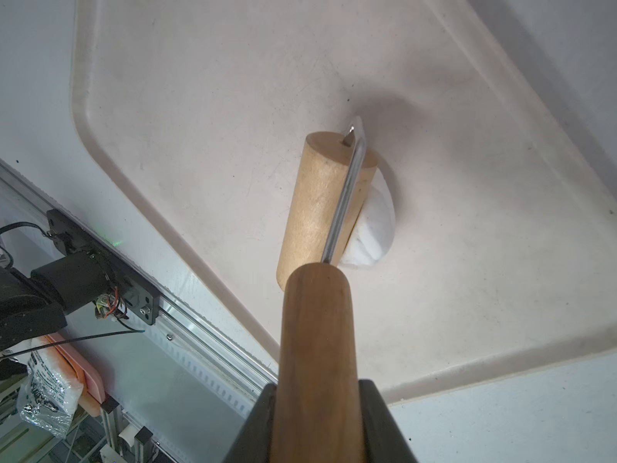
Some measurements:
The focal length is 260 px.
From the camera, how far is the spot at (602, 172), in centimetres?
12.6
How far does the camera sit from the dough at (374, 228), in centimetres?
14.8
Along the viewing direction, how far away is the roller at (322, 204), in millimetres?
134
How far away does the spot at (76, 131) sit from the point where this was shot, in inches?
9.8
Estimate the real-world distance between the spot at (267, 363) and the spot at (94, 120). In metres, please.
0.288
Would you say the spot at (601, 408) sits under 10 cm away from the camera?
Nope.
